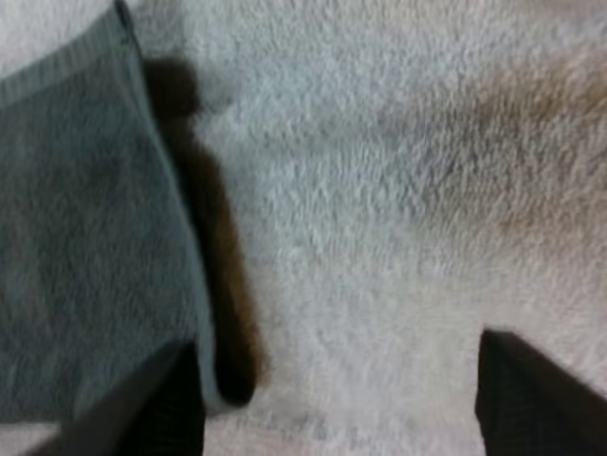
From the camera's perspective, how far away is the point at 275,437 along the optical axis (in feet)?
0.81

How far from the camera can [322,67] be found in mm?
218

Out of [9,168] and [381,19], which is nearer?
[381,19]

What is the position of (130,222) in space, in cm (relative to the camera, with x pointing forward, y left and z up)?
(27.6, 8.6, 0.7)

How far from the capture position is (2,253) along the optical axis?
315 millimetres

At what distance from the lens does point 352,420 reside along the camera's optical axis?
0.23 m

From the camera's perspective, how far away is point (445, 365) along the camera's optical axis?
8.21 inches

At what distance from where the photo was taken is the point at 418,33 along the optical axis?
0.20 meters

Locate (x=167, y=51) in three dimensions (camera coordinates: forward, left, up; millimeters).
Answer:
(247, 61, 79)

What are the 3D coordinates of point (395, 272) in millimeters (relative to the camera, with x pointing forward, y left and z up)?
(212, -31, -13)

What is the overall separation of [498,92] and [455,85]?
1.4 centimetres

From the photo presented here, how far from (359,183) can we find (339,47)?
0.05m

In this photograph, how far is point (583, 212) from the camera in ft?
0.61

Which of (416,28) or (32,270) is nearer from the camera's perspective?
(416,28)

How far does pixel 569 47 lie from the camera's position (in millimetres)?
180

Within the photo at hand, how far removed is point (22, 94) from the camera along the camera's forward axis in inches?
11.53

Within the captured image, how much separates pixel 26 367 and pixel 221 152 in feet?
0.59

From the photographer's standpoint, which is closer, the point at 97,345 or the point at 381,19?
the point at 381,19

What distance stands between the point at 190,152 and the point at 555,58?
0.485 feet

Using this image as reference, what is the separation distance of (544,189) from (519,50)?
45 mm

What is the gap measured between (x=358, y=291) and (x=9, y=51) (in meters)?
0.22
